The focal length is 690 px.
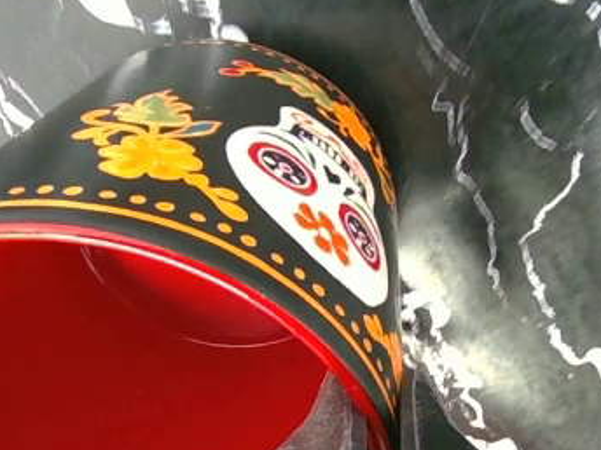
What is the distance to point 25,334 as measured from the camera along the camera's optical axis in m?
0.172

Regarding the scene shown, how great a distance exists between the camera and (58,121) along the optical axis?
0.138 m

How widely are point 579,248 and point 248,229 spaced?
5.31 inches

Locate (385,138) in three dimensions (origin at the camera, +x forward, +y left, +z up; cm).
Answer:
(21.4, -2.7, 2.7)

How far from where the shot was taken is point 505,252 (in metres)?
0.215

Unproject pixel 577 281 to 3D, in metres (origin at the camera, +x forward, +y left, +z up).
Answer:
(0.212, -0.089, -0.018)

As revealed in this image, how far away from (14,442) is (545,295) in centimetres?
15.8

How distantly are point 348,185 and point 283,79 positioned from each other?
0.039 metres

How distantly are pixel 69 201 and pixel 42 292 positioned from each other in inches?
3.11

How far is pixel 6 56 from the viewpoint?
24.5 centimetres

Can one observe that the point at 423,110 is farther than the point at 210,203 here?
Yes

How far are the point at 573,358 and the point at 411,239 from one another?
0.070 metres

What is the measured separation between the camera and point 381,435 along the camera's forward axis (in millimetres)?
112

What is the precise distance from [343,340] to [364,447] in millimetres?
17

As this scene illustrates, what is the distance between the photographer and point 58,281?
184 millimetres

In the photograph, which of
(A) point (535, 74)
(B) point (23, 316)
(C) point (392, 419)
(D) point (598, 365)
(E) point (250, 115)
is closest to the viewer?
(C) point (392, 419)

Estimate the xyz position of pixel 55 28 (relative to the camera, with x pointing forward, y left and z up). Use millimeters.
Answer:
(235, 77, 61)

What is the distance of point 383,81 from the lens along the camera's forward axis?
0.208 metres

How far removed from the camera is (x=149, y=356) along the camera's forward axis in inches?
7.96

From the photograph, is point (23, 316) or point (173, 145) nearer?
point (173, 145)

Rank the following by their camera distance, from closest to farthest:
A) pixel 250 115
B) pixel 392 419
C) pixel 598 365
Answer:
pixel 392 419 → pixel 250 115 → pixel 598 365

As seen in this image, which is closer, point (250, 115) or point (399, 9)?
point (250, 115)

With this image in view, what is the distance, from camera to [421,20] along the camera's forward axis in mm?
198
